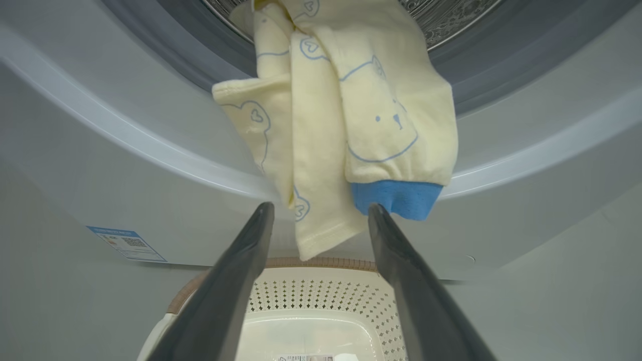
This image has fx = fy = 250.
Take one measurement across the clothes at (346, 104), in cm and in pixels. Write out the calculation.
Actual size ~ 15.1 cm
Edges: (252, 155), (429, 60)
Size in the image = sqrt((429 - 252)**2 + (155 - 60)**2) = 201 px
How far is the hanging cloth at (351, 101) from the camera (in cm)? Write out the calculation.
Actual size ~ 15.1 cm
Edges: (253, 155), (430, 60)
Size in the image = sqrt((430 - 253)**2 + (155 - 60)**2) = 201 px
Depth = focal length * actual size / size in the image = 250 * 15.1 / 201 = 18.8 cm
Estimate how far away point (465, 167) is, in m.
0.222
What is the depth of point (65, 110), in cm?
16.1
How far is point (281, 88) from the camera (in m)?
0.159
